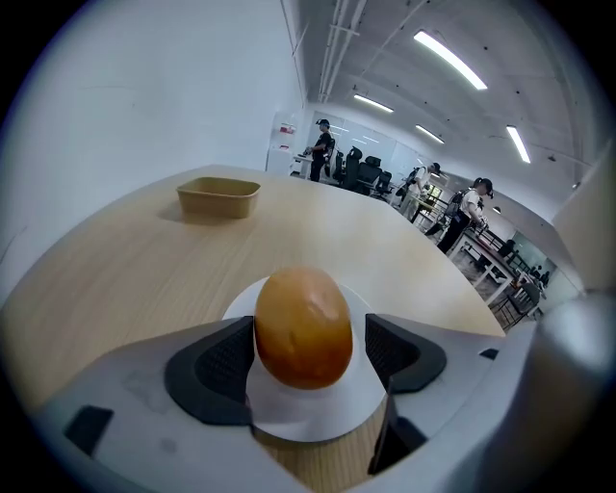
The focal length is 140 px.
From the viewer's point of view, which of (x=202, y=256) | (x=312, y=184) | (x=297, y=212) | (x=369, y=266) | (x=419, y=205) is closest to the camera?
(x=202, y=256)

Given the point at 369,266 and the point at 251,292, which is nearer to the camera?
the point at 251,292

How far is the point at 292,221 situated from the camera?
290mm

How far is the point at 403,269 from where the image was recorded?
0.246 meters

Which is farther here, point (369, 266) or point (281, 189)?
point (281, 189)

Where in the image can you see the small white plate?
[317, 416]

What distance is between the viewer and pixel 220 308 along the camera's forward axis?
4.61 inches

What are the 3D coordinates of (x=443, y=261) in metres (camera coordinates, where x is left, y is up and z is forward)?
(-0.385, -0.044, 0.330)

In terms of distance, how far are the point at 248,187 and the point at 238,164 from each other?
842mm

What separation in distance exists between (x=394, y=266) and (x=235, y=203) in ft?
1.013

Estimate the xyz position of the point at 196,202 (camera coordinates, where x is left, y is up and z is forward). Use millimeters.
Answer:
(204, 79, 219)

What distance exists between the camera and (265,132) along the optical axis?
3.957 ft

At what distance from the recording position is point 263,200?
1.138 feet

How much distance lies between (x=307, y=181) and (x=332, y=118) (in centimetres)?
451.3

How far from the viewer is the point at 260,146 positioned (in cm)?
122.3

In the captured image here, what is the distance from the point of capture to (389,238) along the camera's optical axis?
348mm

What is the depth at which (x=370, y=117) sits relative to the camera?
3312 mm

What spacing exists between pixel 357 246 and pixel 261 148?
1.523 meters
